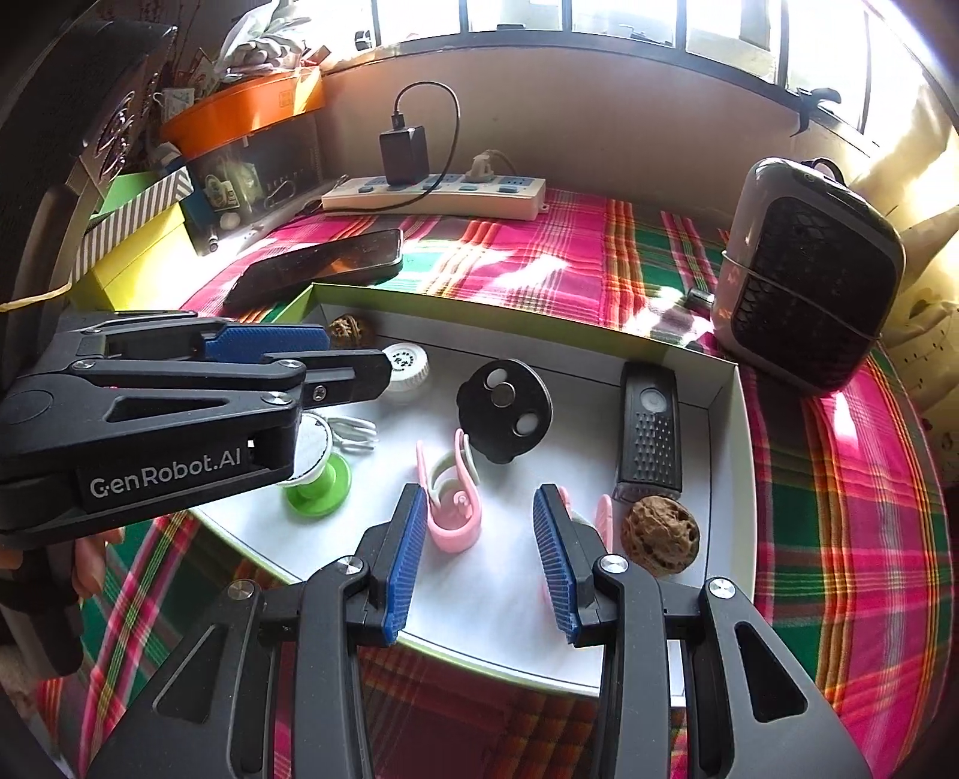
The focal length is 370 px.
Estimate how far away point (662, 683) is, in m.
0.04
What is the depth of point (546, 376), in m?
0.19
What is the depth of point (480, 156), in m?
0.34
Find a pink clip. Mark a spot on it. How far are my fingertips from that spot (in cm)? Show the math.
Where the fingertips would meet: at (479, 503), depth ≈ 12.9 cm
Pink clip: at (454, 518), depth ≈ 13.4 cm
Ahead = object depth - fingertip depth = 13.4 - 12.9 = 0.5 cm
Right of the fingertips ≈ -0.9 cm
Down from the fingertips ≈ 0.7 cm
Straight-line distance = sqrt(ahead^2 + right^2 + down^2) = sqrt(0.5^2 + (-0.9)^2 + 0.7^2) = 1.2 cm
